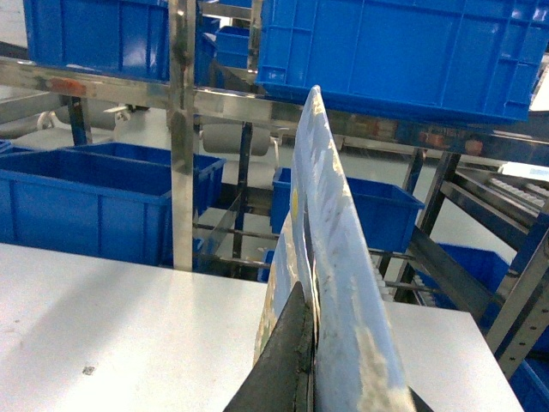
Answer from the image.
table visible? Yep.
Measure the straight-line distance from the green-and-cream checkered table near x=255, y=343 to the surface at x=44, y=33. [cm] Can't see any green-and-cream checkered table.
